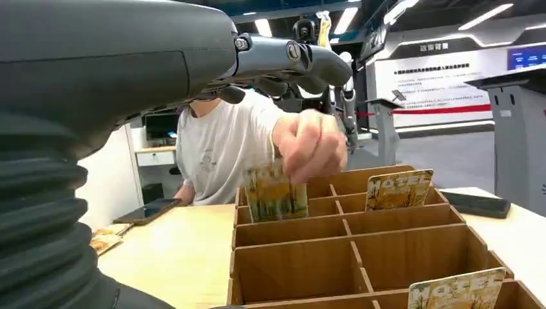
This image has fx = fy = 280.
**Quick one: depth of the surface at x=258, y=250?
1: 0.230 m
2: 0.089 m
3: 0.368 m
4: 0.143 m**
1

**Quick one: depth of the surface at x=389, y=127?
1: 1.688 m
2: 3.056 m**
2

**Quick one: depth of the surface at x=144, y=224?
1: 1.259 m
2: 0.584 m**
2

**Quick one: depth of the surface at x=253, y=279?
1: 0.235 m
2: 0.438 m
3: 0.126 m**
1

**Quick one: depth of the surface at x=336, y=255?
1: 0.110 m
2: 0.231 m**
2

**Quick one: depth of the surface at x=280, y=275?
1: 0.417 m
2: 0.132 m
3: 0.234 m**
3

**Between the surface at x=258, y=250 and the surface at x=258, y=286, how far is it?
1: 0.017 m
2: 0.034 m**
2

**Tell me the distance between the camera and the surface at x=258, y=286.
1: 0.412 m
2: 0.237 m**
2

